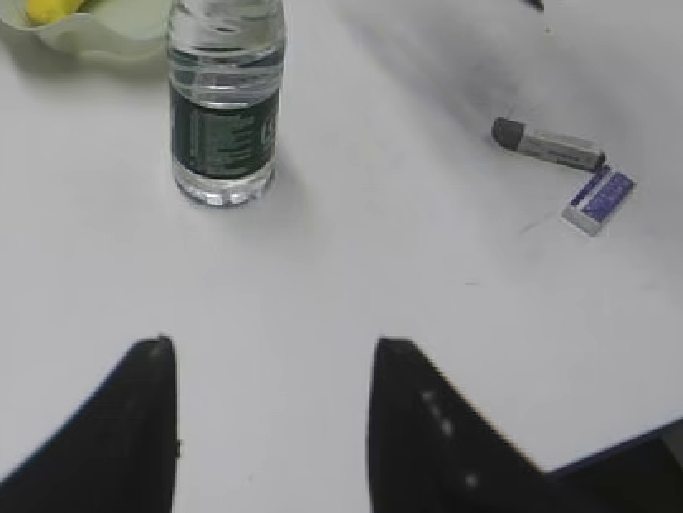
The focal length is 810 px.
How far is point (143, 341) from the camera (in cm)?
39.1
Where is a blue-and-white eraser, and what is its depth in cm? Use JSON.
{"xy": [601, 199], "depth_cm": 45.9}
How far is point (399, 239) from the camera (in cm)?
44.4
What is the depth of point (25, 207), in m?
0.44
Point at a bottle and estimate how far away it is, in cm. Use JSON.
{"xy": [225, 22], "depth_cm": 36.3}
